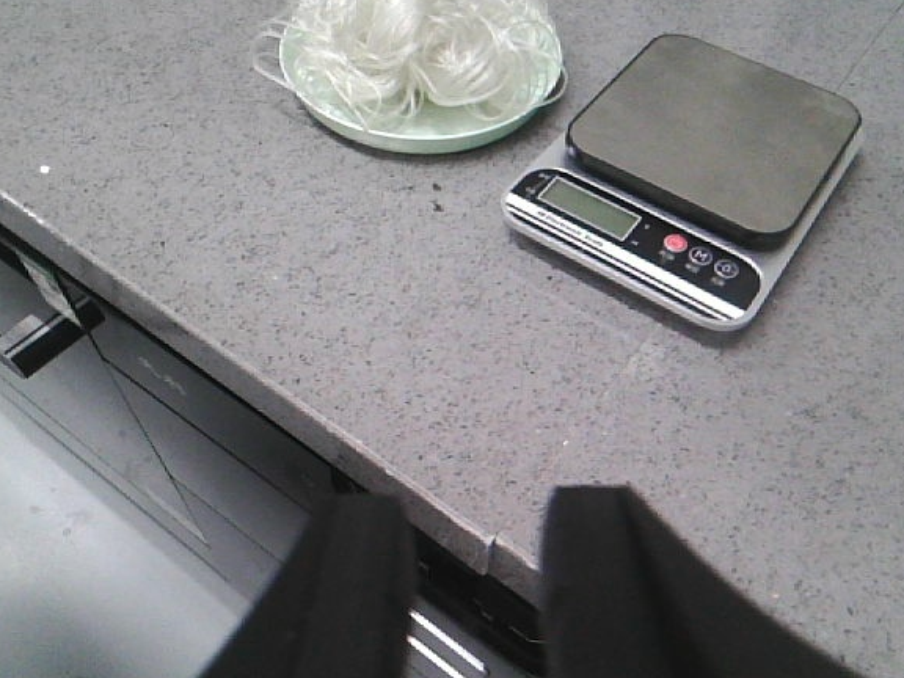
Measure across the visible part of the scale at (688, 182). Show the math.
True size ≈ 14.0 cm
Edges: (581, 113), (807, 230)
Apparent size = √((807 - 581)² + (230 - 113)²) = 254 px
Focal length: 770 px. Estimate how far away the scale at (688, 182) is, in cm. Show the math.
Distance from the camera = focal length · true size / apparent size = 770 · 14.0 / 254 = 42.4 cm
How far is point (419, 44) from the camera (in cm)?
44.5
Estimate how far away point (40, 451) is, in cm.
128.4
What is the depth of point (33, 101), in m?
0.49
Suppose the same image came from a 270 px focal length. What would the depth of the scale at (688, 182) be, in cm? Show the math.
Distance from the camera = focal length · true size / apparent size = 270 · 14.0 / 254 = 14.9 cm
